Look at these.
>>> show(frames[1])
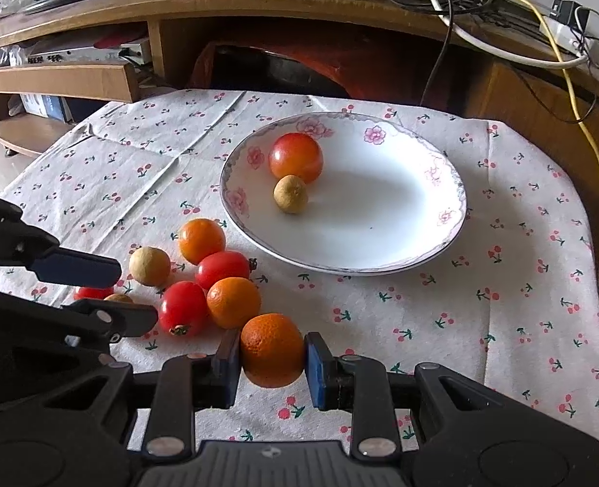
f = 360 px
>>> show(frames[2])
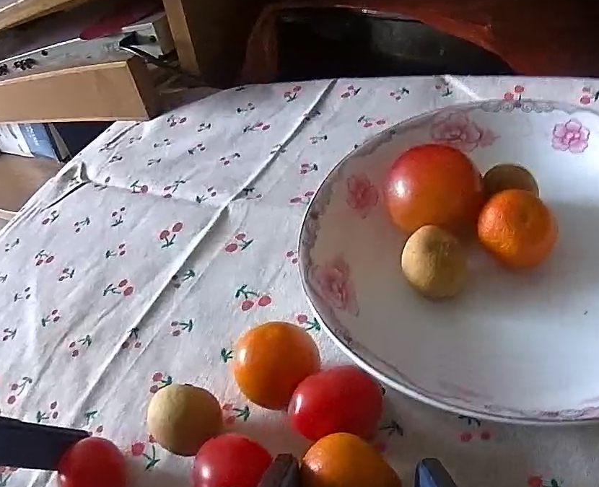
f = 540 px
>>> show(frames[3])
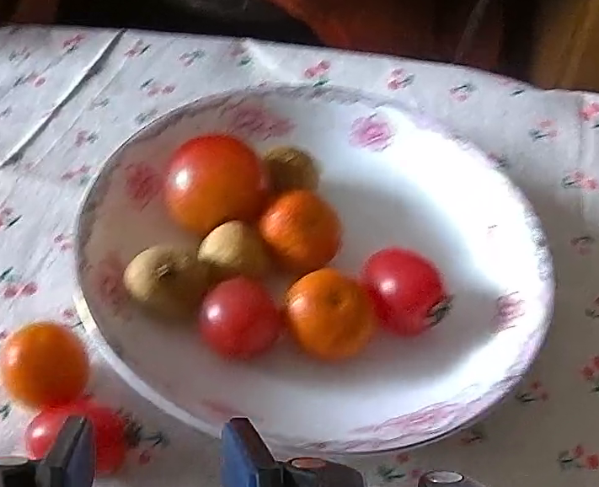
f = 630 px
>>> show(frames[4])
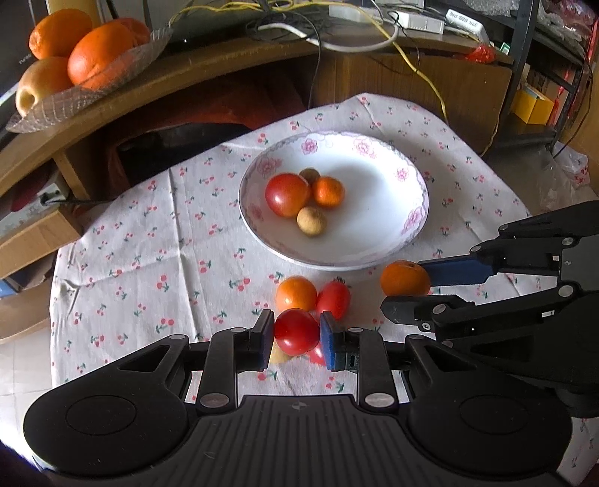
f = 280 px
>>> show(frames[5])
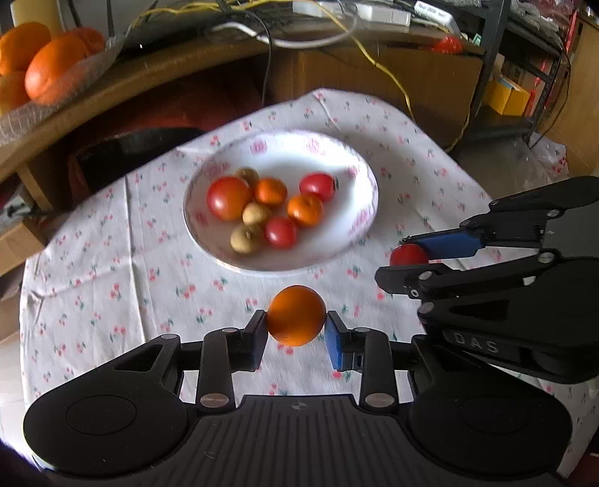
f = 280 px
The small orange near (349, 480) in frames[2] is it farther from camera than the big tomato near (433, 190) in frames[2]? No
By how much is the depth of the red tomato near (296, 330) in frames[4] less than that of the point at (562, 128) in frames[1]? 150 mm
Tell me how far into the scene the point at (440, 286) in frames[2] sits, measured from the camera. 199 mm
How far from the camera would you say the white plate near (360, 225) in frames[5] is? 235 mm
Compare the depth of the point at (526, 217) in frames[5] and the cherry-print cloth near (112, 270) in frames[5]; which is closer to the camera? The point at (526, 217) in frames[5]
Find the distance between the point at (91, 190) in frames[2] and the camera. 358 mm
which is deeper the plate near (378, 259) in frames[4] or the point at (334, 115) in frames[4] The point at (334, 115) in frames[4]
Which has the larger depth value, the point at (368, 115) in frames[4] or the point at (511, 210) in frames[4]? The point at (368, 115) in frames[4]
